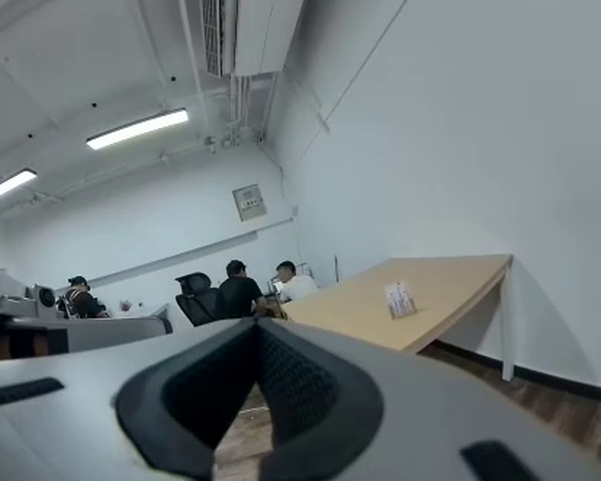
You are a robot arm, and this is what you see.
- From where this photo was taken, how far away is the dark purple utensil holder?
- No dark purple utensil holder in this image.
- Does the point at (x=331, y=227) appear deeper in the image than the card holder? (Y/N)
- Y.
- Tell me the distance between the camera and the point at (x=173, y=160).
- 3.25 m.
